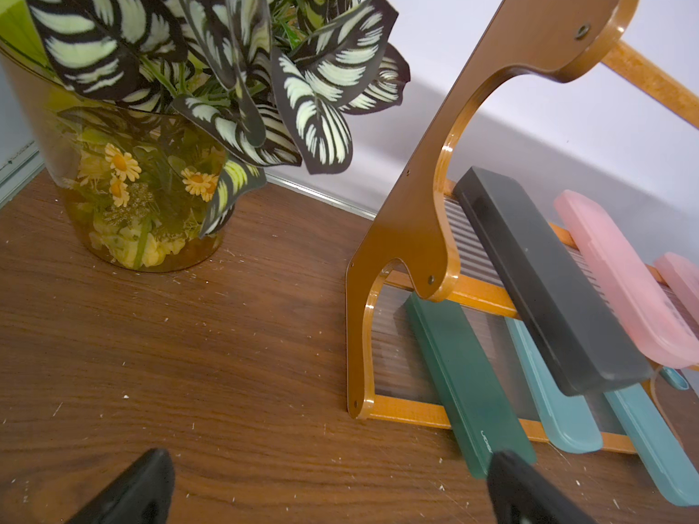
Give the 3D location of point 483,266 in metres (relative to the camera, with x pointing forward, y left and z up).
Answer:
(0.250, -0.107, -0.004)

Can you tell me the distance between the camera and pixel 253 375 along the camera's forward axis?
0.937 feet

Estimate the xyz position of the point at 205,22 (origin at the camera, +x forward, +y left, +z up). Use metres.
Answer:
(0.111, 0.051, 0.078)

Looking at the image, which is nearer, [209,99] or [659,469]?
[209,99]

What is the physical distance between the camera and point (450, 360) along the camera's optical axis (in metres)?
0.331

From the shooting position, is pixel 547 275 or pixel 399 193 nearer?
pixel 547 275

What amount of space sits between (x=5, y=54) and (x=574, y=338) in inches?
14.77

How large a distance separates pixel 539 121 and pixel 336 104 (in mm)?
400

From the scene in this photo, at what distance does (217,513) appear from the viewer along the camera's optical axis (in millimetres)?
214

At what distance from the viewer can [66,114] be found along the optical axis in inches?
7.68

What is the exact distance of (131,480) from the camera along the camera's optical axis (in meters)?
0.071

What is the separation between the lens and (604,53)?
0.504ft

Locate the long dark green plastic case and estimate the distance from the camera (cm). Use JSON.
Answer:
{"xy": [466, 384], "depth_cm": 31.9}

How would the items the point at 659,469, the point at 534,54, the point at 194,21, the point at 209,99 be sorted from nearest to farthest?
the point at 194,21 < the point at 209,99 < the point at 534,54 < the point at 659,469

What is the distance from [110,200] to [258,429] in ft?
0.709

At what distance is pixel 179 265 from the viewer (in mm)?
315

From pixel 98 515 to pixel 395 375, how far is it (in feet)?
0.973

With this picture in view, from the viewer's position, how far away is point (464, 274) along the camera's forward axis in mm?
234
